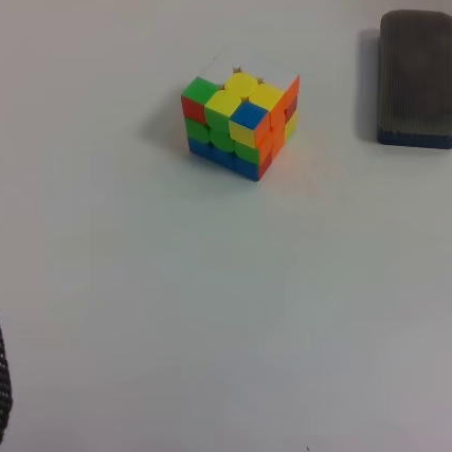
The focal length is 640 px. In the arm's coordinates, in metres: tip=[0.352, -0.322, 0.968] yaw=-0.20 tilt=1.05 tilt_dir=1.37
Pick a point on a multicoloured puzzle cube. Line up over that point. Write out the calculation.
Multicoloured puzzle cube: pixel (240, 124)
Where the gripper would land: below the picture
Offset right in the picture ≈ -0.008 m
Offset up in the picture ≈ 0.173 m
Picture right, in the arm's axes = (cos(yaw), sin(yaw)) = (cos(-0.20), sin(-0.20)) = (0.980, -0.199)
Picture up, in the arm's axes = (-sin(yaw), cos(yaw)) = (0.199, 0.980)
Move = offset right × picture right + offset up × picture up = -0.008 × (0.980, -0.199) + 0.173 × (0.199, 0.980) = (0.027, 0.171) m
New position = tip + move = (0.352, -0.322) + (0.027, 0.171) = (0.379, -0.151) m
Distance to move = √(0.027² + 0.171²) = 0.173 m
Lined up before the move (within 0.02 m)? 0.173 ≥ 0.02, so no
